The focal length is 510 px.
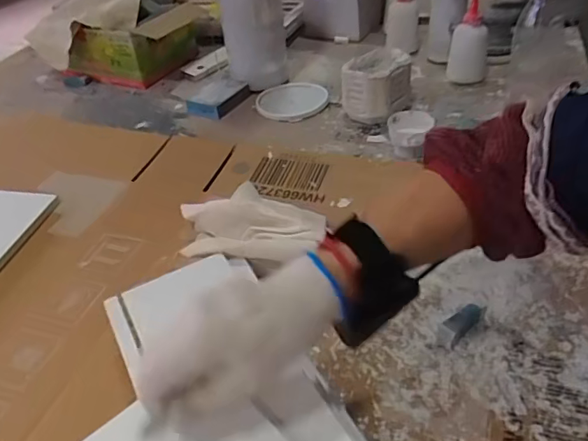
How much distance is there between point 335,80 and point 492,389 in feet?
2.357

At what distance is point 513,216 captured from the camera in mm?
342

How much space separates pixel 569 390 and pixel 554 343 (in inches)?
1.88

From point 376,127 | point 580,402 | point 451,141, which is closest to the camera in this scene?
point 451,141

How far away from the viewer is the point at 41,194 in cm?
71.1

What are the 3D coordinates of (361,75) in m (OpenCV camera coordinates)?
(0.100, -0.215, 0.759)

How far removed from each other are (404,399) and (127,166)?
0.611 m

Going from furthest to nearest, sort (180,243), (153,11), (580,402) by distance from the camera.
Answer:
1. (153,11)
2. (180,243)
3. (580,402)

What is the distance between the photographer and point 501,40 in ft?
3.047

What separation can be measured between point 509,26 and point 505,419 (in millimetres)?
757

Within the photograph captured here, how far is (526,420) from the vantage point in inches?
16.42

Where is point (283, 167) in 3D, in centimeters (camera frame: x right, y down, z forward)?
(-1.5, -7.3, 71.4)

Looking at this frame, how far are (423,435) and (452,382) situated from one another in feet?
0.190

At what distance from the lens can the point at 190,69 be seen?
1.022 meters

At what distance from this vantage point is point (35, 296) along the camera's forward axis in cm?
56.9

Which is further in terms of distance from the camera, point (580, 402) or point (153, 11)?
point (153, 11)

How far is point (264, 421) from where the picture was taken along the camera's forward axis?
1.167ft

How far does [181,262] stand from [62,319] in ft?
0.491

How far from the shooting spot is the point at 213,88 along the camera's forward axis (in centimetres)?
93.1

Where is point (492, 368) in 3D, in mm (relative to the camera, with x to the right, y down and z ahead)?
(177, 132, 457)

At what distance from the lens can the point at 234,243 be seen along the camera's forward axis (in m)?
0.516

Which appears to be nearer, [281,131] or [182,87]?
[281,131]
